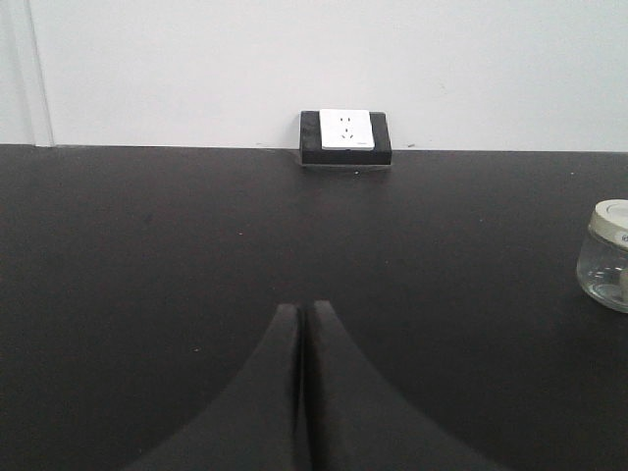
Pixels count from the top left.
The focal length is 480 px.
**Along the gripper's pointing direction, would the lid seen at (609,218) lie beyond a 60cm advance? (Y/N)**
N

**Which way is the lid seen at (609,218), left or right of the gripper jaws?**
Right

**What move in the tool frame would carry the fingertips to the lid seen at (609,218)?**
Right: 26.0cm / down: 8.2cm / forward: 27.1cm

